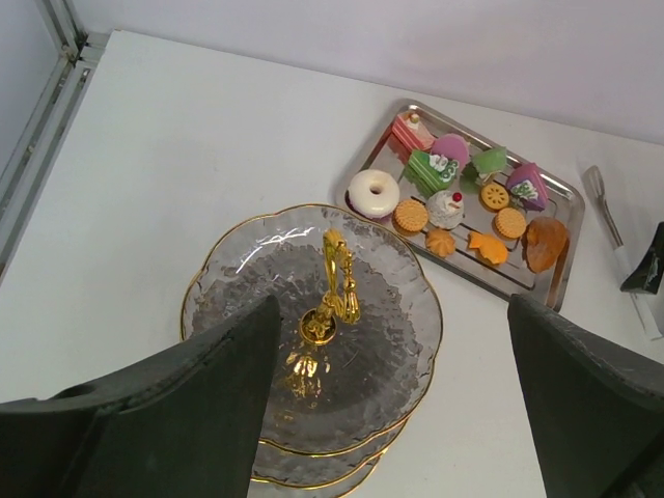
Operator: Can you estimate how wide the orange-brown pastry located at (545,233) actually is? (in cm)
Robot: About 5.8 cm, judging by the image.
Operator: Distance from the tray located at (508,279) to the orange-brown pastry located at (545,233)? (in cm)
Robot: Looks like 9.4 cm.
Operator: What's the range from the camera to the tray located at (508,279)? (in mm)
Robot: The tray located at (508,279) sits about 626 mm away.
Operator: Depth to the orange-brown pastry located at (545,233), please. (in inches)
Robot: Looks like 25.8 in.
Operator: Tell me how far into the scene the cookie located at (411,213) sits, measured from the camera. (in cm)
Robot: Close to 61.7 cm.
